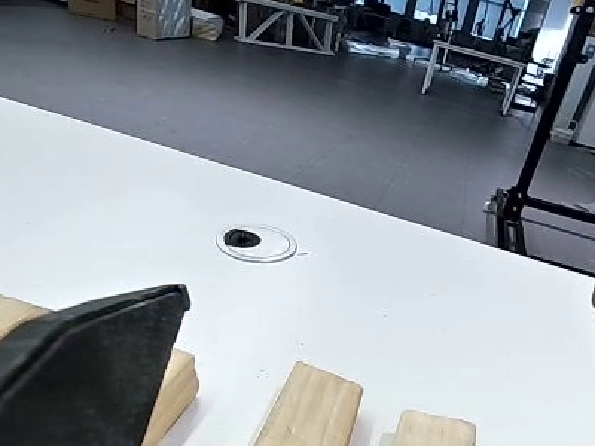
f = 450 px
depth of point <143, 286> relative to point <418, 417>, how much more roughly 108 mm
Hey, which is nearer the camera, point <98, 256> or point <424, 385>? point <424, 385>
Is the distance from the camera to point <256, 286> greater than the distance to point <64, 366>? yes
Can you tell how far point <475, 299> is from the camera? roughly 333 mm
